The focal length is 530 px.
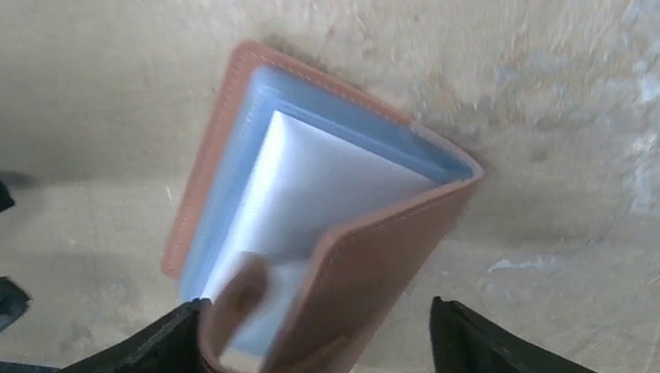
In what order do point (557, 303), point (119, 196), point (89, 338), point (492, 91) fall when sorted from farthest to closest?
point (89, 338), point (119, 196), point (557, 303), point (492, 91)

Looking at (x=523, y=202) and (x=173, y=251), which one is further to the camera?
(x=173, y=251)

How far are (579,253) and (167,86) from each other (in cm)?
14.9

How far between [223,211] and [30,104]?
0.301ft

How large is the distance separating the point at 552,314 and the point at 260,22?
0.14 m

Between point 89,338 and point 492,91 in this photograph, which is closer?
point 492,91

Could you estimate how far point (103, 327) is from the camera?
9.90 inches

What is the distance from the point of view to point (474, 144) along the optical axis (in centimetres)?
16.3

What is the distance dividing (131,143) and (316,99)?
0.264 feet

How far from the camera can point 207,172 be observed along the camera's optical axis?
19.6 cm

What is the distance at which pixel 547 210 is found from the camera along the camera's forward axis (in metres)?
0.16

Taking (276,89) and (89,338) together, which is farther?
(89,338)

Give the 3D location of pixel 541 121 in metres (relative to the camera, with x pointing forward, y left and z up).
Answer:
(0.154, -0.062, 0.019)

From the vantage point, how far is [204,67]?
0.18 metres

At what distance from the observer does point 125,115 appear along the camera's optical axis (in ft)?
0.65

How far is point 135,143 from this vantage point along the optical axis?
7.90 inches

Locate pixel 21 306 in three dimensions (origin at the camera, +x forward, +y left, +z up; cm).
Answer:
(16.4, 9.8, -3.8)

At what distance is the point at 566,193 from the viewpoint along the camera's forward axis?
160mm

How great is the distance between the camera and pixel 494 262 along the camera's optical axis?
17.6 centimetres

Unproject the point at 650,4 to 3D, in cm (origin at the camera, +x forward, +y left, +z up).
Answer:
(13.4, -8.2, 4.6)

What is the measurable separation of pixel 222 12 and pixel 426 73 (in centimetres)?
6.8

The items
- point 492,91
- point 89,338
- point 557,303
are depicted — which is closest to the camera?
point 492,91

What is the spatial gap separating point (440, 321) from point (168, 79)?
0.12 metres
